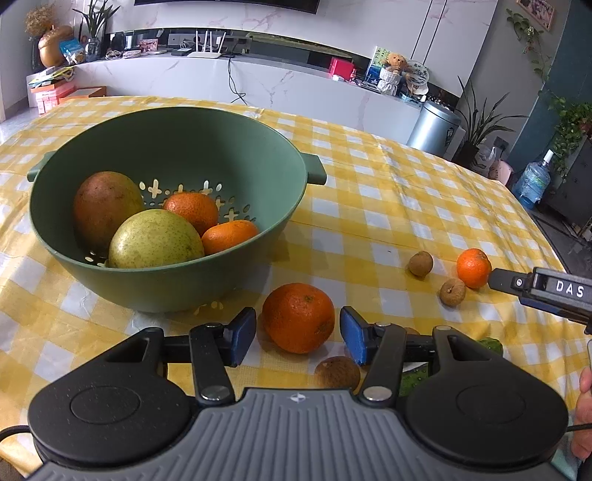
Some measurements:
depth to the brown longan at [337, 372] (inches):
6.0
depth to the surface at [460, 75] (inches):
58.0
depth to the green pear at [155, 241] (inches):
5.5
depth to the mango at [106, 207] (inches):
6.1
